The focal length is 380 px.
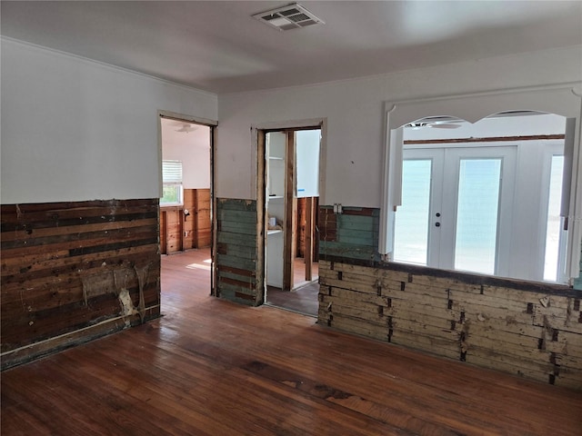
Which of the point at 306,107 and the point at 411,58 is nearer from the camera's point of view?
the point at 411,58

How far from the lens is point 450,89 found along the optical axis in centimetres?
314

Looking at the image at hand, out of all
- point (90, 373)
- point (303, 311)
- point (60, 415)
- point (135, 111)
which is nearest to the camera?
point (60, 415)

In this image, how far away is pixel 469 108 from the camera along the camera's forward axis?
10.0 feet

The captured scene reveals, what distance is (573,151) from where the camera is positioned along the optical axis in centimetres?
271

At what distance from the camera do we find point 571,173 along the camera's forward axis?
271cm

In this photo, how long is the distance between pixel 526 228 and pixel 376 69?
3086 mm

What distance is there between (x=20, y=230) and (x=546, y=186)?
553 cm

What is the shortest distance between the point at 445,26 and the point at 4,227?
3.33 meters

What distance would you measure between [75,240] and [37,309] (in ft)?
1.98

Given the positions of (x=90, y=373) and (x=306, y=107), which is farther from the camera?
(x=306, y=107)

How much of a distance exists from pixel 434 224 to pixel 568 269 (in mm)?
2884

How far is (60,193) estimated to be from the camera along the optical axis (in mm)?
3121

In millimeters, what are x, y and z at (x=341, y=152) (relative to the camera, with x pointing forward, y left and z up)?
(3678, -485, 633)

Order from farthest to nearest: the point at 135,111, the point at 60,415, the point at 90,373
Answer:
the point at 135,111
the point at 90,373
the point at 60,415

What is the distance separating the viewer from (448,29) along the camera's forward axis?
2408mm

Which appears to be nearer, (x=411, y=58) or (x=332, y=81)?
(x=411, y=58)

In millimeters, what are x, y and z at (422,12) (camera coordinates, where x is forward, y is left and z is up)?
(2164, -743, 1164)

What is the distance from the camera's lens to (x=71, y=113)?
3154 millimetres

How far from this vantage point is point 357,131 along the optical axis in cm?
358

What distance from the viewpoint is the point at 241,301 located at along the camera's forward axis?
4516 millimetres

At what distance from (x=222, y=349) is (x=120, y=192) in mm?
1713

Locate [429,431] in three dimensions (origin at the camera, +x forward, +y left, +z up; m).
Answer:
(2.25, -0.82, -1.25)
